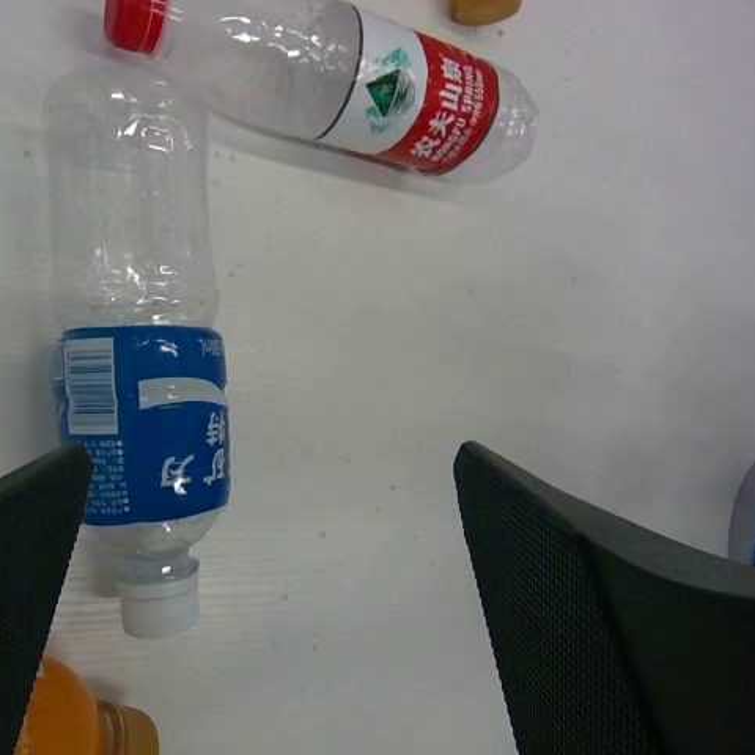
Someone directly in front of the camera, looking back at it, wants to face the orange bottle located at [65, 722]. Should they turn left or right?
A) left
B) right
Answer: B)
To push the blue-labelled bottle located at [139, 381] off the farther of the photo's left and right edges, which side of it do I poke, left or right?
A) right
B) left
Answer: B)
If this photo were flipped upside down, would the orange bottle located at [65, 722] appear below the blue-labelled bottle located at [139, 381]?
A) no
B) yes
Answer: A)
